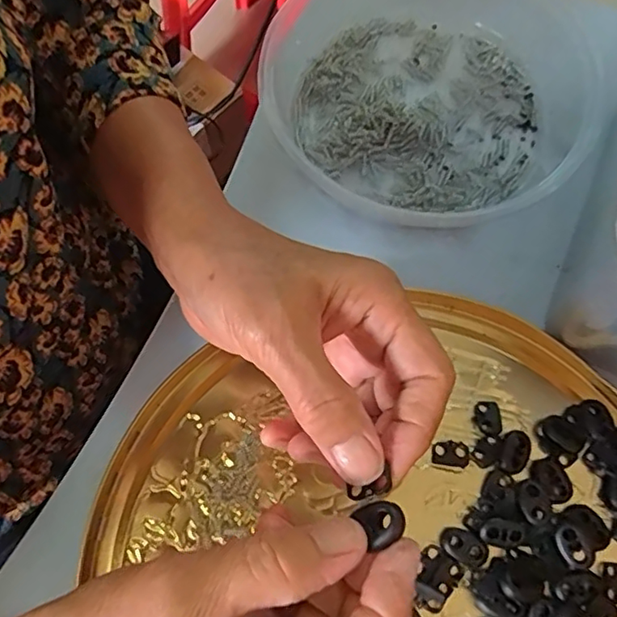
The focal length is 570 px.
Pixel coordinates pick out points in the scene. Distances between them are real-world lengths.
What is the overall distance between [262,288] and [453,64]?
0.841 ft

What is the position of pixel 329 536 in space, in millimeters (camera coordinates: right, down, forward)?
(7, 77, 194)

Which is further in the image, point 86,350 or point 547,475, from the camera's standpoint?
point 86,350

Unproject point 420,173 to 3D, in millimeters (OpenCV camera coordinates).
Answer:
(68, -83, 360)

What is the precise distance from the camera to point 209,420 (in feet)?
1.017

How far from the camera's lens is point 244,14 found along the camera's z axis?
4.467 ft

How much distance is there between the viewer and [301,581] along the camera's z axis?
7.14 inches

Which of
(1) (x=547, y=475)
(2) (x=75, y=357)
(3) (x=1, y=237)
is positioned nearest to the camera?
(3) (x=1, y=237)

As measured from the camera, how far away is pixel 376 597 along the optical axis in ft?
0.599

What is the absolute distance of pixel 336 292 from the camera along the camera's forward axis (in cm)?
21.7

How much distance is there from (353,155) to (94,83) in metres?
0.156

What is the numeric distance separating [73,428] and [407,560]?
0.867 ft

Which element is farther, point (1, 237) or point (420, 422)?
point (1, 237)

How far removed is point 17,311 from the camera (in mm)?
278

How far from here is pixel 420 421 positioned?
0.696 feet

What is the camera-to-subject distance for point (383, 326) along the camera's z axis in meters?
0.218

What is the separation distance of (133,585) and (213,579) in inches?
1.05

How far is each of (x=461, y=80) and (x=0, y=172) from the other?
0.286m

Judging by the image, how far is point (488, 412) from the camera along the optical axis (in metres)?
0.313

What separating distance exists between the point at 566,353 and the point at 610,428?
0.042m

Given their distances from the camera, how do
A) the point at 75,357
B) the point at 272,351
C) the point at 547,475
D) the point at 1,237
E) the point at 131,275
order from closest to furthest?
the point at 272,351 → the point at 1,237 → the point at 547,475 → the point at 75,357 → the point at 131,275

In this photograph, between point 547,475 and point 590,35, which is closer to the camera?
point 547,475

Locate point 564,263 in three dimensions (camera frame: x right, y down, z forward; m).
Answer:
(0.146, -0.026, 0.344)
